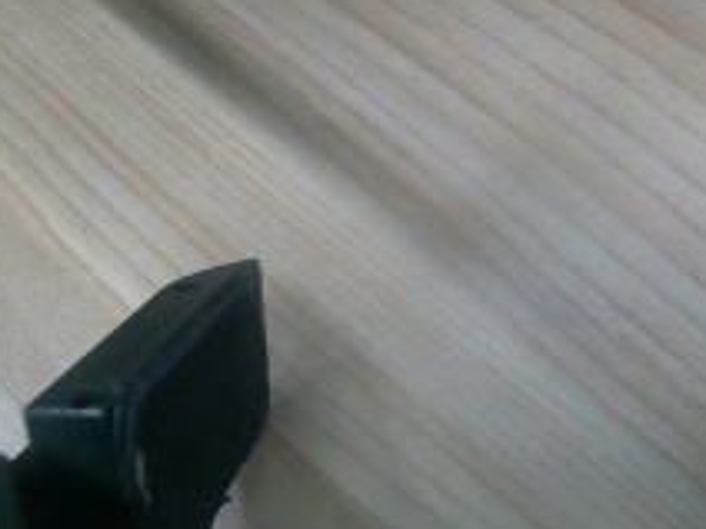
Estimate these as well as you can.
Q1. ok so the surface at x=511, y=484 and the surface at x=218, y=144, which one is further away from the camera in this shot
(A) the surface at x=511, y=484
(B) the surface at x=218, y=144
A1. B

Q2. Length of the straight line joining the surface at x=264, y=497 and the surface at x=511, y=484?
(A) 6 cm
(B) 2 cm
(C) 3 cm
A2. C

Q3. Distance of the surface at x=344, y=284 from the lens?
(A) 11 cm
(B) 22 cm
A3. A

Q4. How far is the surface at x=344, y=284 from the surface at x=168, y=121?
(A) 3 cm
(B) 5 cm
A4. B

Q5. Give the depth of the surface at x=261, y=430 relative to the camera.
(A) 17 cm
(B) 10 cm
A5. B

Q6. If you stretched a string from the surface at x=261, y=430 straight to the surface at x=567, y=291, how long would it be?
(A) 3 cm
(B) 5 cm
A6. B

